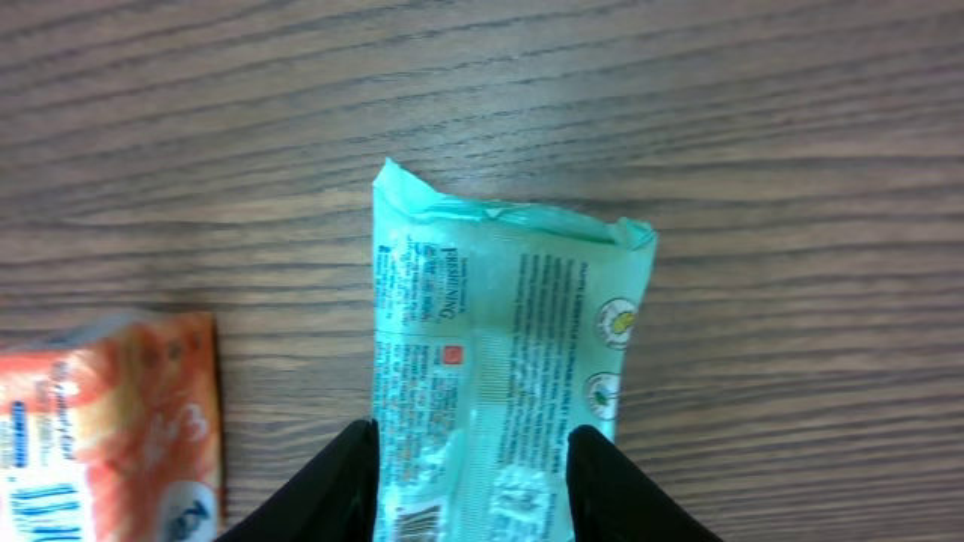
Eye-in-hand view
[request] To place the orange packet @ x=109, y=389 at the barcode @ x=45, y=505, would a person move it down or up in the picture?
(A) up
(B) down
[reply] (B)
[request] In the image, does the orange packet @ x=109, y=389 appear to the left of the gripper?
(A) No
(B) Yes
[reply] (B)
[request] The barcode @ x=45, y=505 right or left of gripper?
(A) left
(B) right
[reply] (A)
